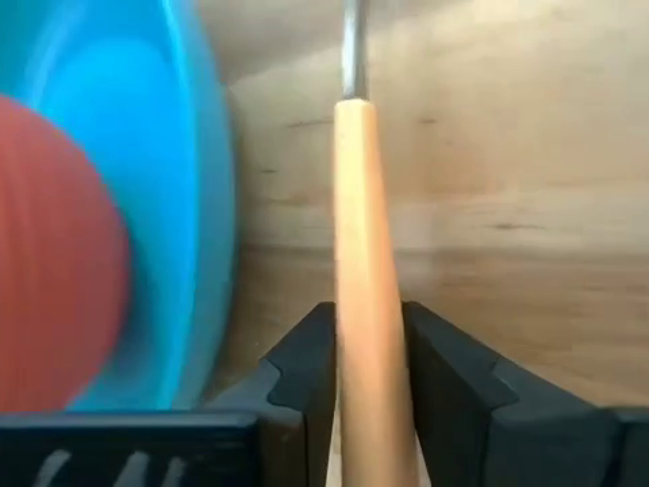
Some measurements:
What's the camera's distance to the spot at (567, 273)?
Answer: About 3.6 in from the camera.
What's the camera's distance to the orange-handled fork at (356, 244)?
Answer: About 3.8 in from the camera.
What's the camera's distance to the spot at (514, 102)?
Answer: About 3.8 in from the camera.
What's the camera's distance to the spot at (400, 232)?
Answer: About 4.5 in from the camera.
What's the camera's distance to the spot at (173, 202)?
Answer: About 6.8 in from the camera.
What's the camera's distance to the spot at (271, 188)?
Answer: About 5.7 in from the camera.
